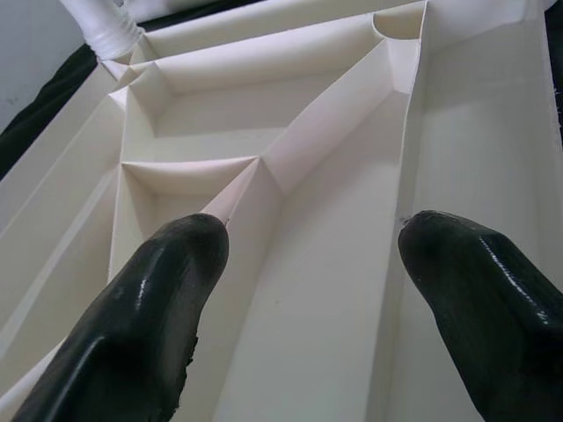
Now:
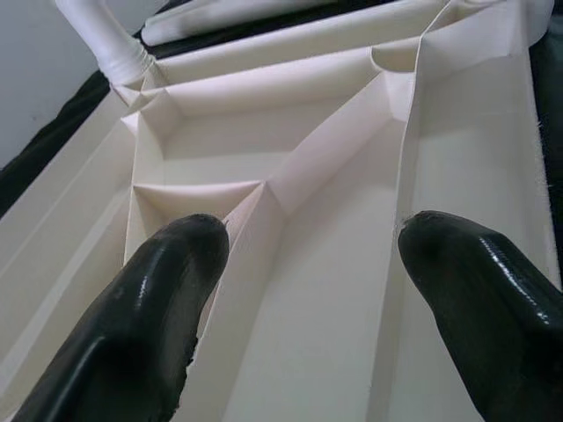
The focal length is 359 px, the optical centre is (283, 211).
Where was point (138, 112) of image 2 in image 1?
[127, 87]
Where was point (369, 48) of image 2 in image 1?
[371, 14]
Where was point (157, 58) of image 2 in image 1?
[146, 30]
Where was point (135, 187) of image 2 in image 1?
[123, 165]
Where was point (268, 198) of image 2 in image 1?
[263, 174]
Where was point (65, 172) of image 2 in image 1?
[51, 151]
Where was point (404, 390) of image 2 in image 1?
[407, 378]
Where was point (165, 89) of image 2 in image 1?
[155, 62]
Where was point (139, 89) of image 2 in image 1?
[127, 63]
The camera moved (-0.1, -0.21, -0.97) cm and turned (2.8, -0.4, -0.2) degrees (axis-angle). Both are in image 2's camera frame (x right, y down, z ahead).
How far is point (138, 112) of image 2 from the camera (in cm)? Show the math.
Match in image 1: (127, 87)
Lens distortion: small
Without the rotation = (127, 87) rotated by (-2.8, 0.4, 0.2) degrees = (133, 106)
Parallax in y = 106 - 112 = -6 px, too small to triangulate
Depth: about 26.6 cm
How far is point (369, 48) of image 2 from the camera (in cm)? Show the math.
Match in image 1: (371, 14)
Lens distortion: small
Without the rotation = (371, 14) rotated by (-2.8, 0.4, 0.2) degrees = (372, 36)
Parallax in y = 36 - 48 = -12 px
Pixels from centre = 36 - 211 = -175 px
Depth = (focal length * move down - pixels from centre * move ahead) / parallax = (359 * (-0.21) - (-175) * (-0.97)) / (-12) = (-75.39 - 169.75) / (-12) = -245.14 / (-12) = 20.4 cm
